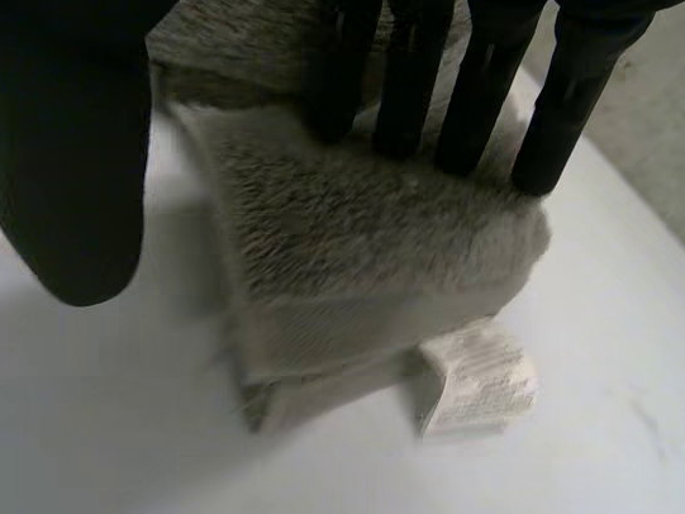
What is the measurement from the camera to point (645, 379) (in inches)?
10.98

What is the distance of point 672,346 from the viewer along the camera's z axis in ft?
1.10

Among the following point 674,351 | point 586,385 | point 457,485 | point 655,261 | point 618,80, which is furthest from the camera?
point 618,80

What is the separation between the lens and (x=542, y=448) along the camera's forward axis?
19.2cm

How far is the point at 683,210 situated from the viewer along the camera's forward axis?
55.3 centimetres

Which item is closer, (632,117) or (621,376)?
(621,376)

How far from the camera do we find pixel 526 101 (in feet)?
1.77

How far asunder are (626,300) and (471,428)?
0.710ft

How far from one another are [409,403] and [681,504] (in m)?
0.16

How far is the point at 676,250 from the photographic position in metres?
0.52

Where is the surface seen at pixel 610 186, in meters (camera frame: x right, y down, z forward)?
(0.277, -0.073, 0.517)

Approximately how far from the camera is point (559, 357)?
0.24m

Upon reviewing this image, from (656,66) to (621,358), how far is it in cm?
40.7

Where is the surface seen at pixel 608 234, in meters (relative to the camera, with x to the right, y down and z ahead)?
(0.216, -0.018, 0.405)

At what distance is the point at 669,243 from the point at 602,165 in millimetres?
108

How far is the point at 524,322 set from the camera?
24.1 centimetres

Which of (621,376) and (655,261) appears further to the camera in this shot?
(655,261)
